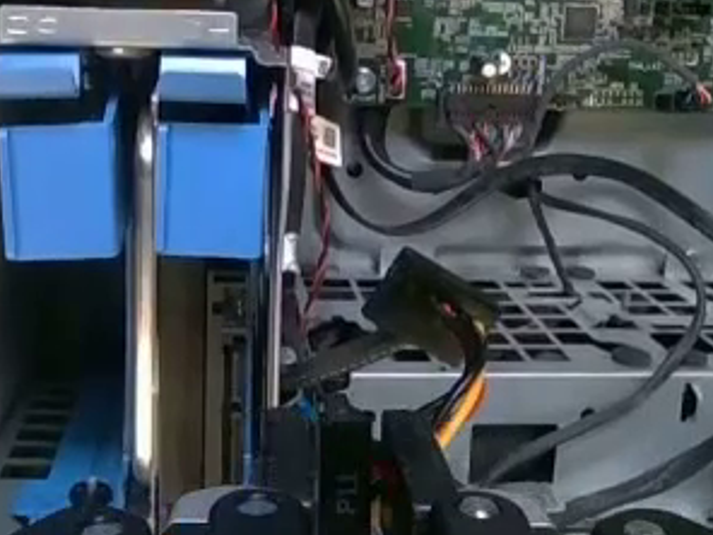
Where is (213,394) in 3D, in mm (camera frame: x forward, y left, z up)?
(199, 30, -26)

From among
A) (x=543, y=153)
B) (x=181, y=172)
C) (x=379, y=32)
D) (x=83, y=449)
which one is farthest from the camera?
(x=543, y=153)

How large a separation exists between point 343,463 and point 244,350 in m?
0.047

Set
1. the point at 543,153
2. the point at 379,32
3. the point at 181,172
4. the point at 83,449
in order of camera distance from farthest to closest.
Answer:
the point at 543,153
the point at 379,32
the point at 83,449
the point at 181,172

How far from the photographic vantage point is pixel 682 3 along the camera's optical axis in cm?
32.2

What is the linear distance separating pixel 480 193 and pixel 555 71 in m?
0.051

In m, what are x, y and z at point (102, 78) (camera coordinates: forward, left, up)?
(0.181, 0.050, 0.037)

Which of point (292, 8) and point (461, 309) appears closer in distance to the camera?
point (461, 309)

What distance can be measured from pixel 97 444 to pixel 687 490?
0.163m

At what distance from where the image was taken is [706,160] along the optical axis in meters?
0.356

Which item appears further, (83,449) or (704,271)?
(704,271)

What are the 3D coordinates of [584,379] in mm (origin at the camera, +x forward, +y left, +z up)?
(269, -61, -30)

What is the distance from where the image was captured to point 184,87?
0.171 meters

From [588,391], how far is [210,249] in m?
0.131

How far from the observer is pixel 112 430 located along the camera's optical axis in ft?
0.864

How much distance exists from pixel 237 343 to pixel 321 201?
0.143m

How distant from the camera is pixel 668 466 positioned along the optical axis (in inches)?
10.58

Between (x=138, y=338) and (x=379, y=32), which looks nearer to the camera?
(x=138, y=338)

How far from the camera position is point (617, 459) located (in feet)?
0.908

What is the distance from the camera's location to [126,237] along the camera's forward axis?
0.624 ft

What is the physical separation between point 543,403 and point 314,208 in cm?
11.2

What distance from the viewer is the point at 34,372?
30.3cm

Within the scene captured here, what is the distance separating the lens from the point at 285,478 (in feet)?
0.451
